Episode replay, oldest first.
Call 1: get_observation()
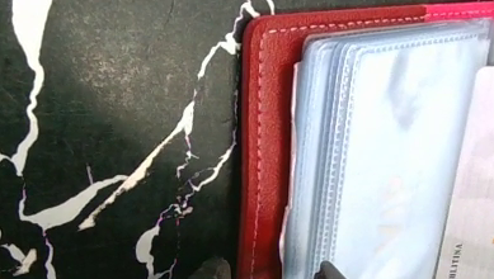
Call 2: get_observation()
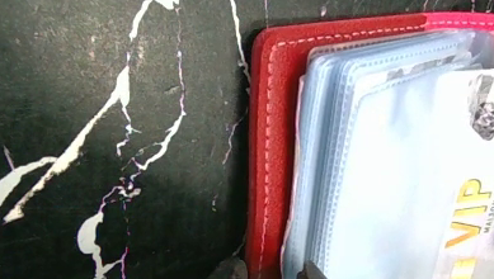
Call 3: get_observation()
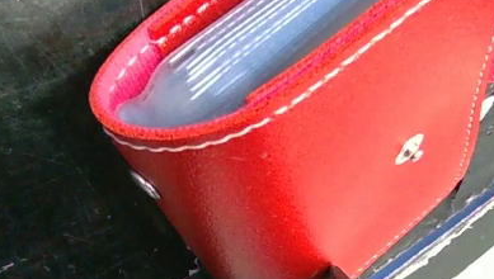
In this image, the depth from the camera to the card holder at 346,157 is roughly 3.9 inches.
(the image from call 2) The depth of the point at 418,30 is 5.9 inches.
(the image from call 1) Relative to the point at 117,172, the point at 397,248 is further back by 1.8 inches.
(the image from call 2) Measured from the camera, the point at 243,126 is 5.1 inches away.
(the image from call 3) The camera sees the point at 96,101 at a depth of 3.2 inches.
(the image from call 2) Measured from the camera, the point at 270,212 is 5.4 inches away.
